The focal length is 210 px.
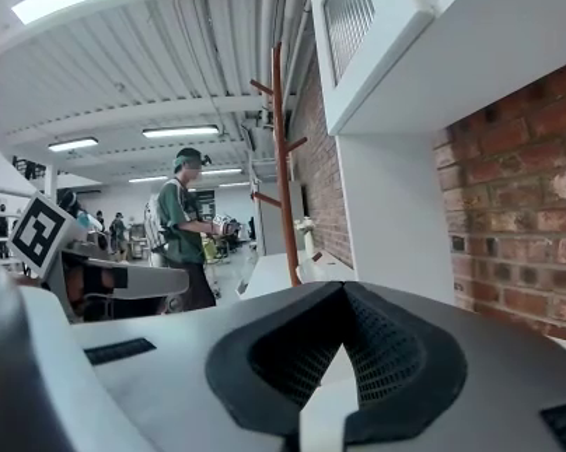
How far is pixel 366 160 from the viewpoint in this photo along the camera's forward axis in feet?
1.235

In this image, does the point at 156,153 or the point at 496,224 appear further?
the point at 156,153

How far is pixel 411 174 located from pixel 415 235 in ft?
0.441

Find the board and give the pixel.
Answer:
[318, 417]

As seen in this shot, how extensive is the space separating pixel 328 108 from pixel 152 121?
4.007 meters

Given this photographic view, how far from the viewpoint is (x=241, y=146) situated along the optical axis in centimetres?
407.6

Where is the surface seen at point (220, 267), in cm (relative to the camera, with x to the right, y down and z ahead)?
(-131.3, 88.8, 467.6)

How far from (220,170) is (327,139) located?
326.8 centimetres

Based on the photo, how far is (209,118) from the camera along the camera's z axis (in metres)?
3.393

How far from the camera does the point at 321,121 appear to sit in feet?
4.936

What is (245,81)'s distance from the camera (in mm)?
2539

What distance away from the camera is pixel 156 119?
3229 millimetres

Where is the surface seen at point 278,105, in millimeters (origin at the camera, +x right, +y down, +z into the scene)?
(-33, -396, 649)

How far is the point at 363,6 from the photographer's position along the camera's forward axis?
0.173m

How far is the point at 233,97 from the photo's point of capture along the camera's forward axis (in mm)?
2873

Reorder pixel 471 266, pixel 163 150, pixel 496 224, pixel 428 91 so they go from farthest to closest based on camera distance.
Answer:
pixel 163 150
pixel 471 266
pixel 496 224
pixel 428 91

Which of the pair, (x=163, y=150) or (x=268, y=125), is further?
(x=163, y=150)

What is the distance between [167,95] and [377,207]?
140.71 inches
